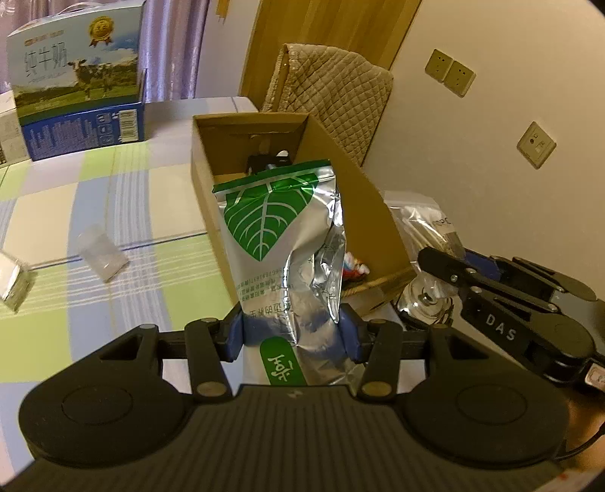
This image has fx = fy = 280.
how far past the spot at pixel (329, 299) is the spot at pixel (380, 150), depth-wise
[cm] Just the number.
82.3

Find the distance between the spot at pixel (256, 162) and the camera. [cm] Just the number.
48.1

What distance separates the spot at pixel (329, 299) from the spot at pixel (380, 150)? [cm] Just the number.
94.3

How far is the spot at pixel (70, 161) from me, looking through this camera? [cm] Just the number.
41.9

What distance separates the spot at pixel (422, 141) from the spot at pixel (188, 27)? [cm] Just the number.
121.5

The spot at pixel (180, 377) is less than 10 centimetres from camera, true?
no

